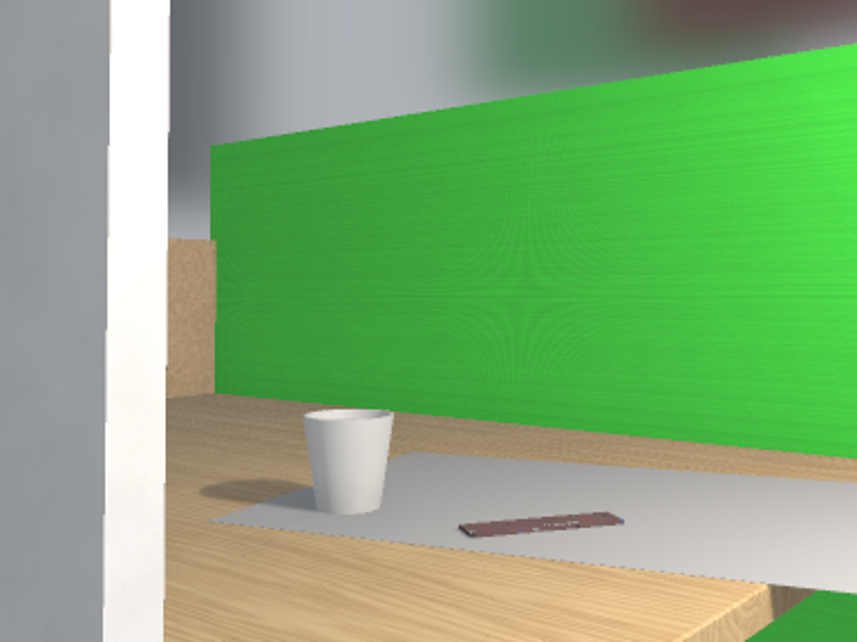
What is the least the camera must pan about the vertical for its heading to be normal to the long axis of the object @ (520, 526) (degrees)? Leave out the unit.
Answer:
15
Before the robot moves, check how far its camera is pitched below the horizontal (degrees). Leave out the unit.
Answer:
2
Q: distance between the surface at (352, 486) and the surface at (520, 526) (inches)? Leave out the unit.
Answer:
6.7
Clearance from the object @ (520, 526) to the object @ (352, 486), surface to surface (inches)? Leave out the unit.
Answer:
4.3
